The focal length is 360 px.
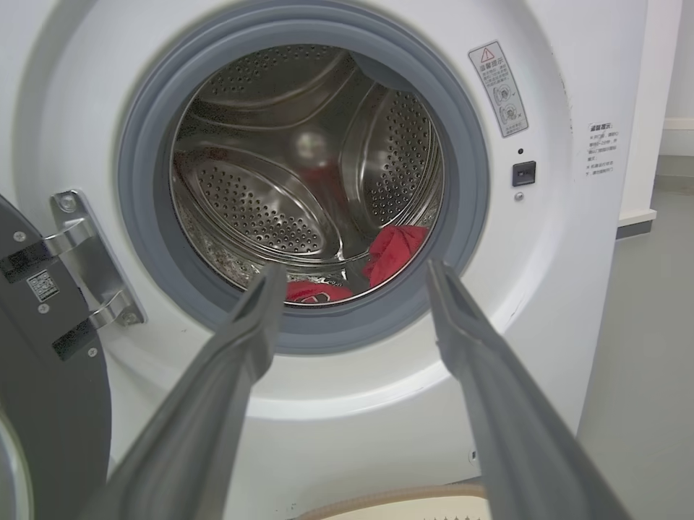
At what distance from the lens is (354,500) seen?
0.43 meters

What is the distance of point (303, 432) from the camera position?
44.8 centimetres

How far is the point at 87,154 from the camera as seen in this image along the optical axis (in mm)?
301

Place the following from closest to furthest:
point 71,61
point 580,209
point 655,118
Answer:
point 71,61, point 580,209, point 655,118

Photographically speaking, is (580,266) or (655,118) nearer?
(580,266)

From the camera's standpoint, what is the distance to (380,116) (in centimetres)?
66.6

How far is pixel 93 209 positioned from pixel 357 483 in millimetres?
474

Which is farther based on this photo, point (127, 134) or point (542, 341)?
point (542, 341)

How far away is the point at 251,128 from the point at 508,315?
1.741 ft

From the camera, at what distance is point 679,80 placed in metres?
1.27

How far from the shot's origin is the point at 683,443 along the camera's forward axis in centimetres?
52.3

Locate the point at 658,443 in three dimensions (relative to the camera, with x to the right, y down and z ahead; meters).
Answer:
(0.496, 0.294, 0.534)

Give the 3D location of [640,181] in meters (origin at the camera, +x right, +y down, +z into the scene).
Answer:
(0.869, -0.233, 0.996)

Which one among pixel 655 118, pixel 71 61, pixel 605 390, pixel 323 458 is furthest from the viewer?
pixel 655 118

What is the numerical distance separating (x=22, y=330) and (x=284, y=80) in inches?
20.50

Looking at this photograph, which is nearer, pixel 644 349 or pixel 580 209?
pixel 580 209

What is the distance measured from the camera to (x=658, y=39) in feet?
2.72

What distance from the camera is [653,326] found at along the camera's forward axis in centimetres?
73.6

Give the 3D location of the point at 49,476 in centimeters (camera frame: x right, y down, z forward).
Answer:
(-22.9, 16.7, 27.7)

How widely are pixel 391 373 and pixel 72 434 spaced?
31.3cm

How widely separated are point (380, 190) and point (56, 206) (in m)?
0.54

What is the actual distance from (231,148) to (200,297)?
39.2 cm

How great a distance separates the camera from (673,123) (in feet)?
4.38
